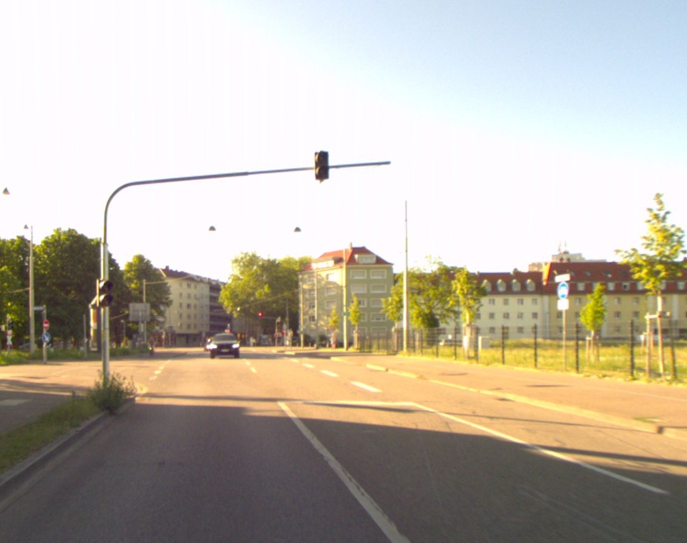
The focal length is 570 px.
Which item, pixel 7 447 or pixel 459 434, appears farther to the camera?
pixel 459 434

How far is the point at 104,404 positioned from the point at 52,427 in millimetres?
1889

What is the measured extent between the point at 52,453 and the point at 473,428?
7.24 m

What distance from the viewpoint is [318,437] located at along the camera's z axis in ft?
29.1

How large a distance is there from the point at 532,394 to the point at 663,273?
6.24 m

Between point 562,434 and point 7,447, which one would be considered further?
point 562,434

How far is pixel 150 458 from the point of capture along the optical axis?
7.24 metres

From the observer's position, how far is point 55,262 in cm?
5046

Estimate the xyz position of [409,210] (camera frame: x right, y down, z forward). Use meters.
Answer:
(3.70, -3.81, 39.67)

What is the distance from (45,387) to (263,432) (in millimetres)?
10762

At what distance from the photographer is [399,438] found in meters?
9.18

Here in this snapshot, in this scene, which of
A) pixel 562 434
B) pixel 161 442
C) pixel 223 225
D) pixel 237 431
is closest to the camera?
pixel 161 442

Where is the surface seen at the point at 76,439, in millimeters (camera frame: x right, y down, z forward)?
(-4189, 2611, 7977)

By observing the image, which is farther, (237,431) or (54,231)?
(54,231)

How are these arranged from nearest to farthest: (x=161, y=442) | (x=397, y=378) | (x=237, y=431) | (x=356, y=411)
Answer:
(x=161, y=442)
(x=237, y=431)
(x=356, y=411)
(x=397, y=378)

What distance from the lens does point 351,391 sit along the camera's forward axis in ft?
54.8

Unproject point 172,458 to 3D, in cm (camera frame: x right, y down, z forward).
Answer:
(-235, 255, 723)

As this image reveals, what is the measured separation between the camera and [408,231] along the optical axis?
39559 mm

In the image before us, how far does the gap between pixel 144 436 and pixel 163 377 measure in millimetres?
12431

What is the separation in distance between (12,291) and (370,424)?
40.7 m

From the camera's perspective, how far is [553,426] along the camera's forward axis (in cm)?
1162

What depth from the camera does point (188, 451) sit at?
758 cm

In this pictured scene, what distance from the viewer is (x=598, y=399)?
50.0 ft
